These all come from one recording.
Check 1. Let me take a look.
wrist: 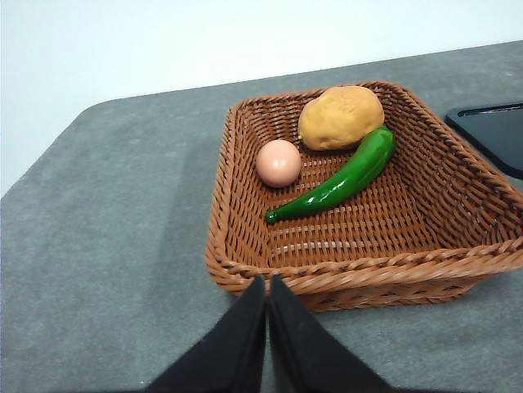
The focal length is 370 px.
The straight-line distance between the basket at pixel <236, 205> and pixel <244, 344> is 197 mm.
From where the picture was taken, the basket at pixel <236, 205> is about 276 mm away.
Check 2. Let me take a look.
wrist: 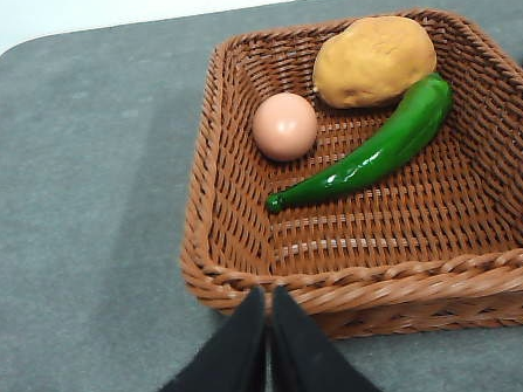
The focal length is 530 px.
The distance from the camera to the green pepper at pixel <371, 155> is 314 mm.
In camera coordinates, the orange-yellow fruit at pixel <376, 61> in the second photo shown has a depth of 360 mm.
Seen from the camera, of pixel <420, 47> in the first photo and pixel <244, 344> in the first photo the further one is pixel <420, 47> in the first photo.
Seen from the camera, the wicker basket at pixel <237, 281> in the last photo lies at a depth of 204 mm.
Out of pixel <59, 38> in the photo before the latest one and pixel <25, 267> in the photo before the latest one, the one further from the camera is pixel <59, 38> in the photo before the latest one.
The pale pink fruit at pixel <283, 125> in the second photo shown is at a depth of 336 mm.
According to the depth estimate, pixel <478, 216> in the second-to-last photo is 248 mm from the camera.
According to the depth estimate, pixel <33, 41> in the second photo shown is 688 mm from the camera.
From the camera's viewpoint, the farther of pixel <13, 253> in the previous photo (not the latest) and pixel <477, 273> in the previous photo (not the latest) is pixel <13, 253> in the previous photo (not the latest).
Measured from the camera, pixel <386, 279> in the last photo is 198 mm away.
